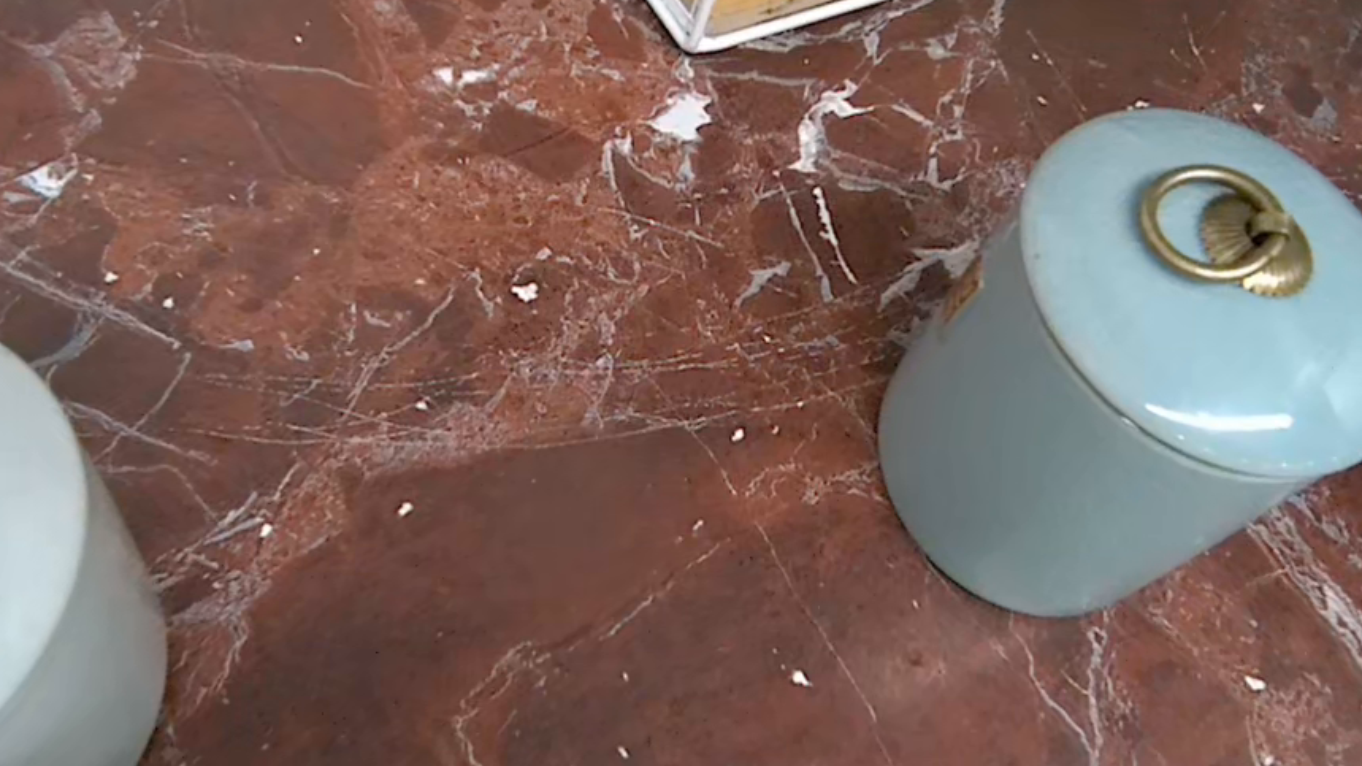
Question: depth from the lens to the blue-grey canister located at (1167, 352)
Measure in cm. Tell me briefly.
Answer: Depth: 19.4 cm.

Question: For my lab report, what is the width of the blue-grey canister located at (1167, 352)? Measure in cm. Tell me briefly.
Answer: Somewhere near 7.5 cm.

